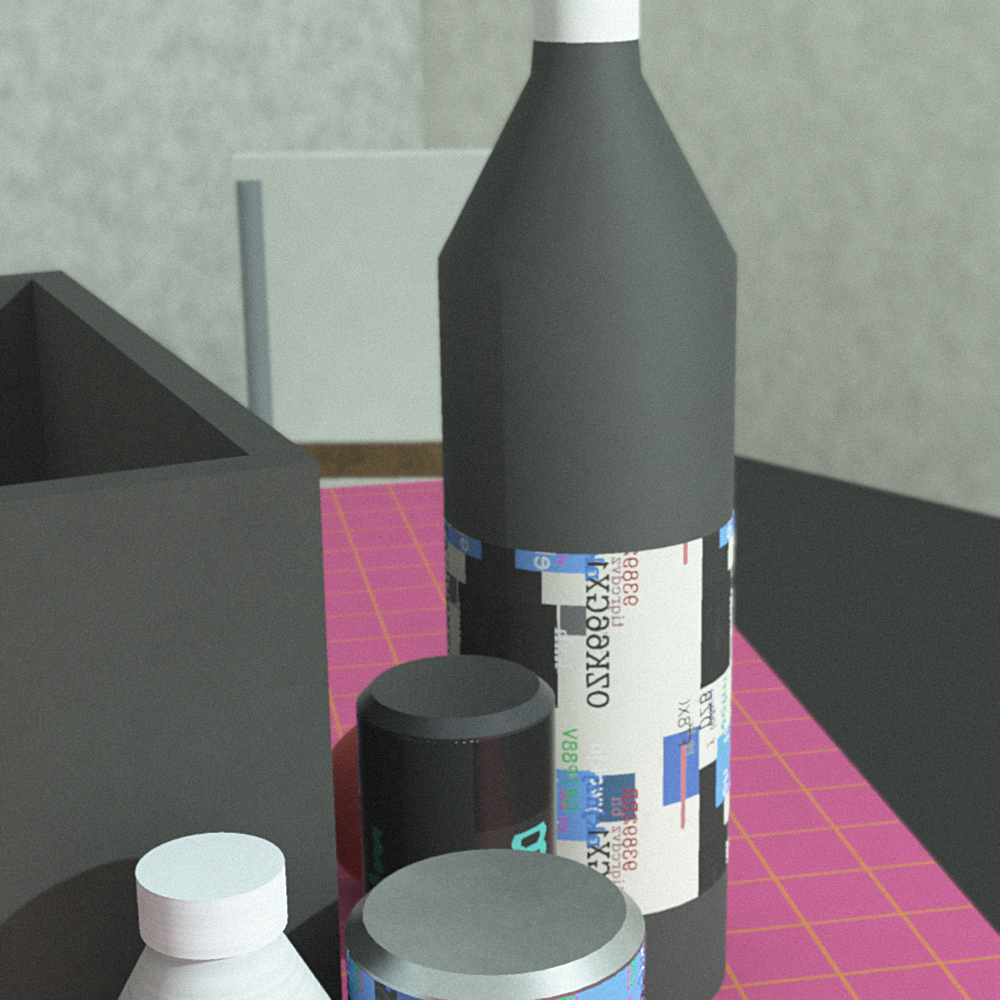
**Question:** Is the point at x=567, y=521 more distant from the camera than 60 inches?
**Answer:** nope

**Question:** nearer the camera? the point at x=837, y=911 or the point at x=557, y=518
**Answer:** the point at x=557, y=518

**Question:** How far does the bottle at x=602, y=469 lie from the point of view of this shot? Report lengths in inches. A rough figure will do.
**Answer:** about 23 inches

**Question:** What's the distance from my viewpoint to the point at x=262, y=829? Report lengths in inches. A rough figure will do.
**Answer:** about 18 inches

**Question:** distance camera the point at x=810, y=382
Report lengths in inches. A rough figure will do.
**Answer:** about 160 inches

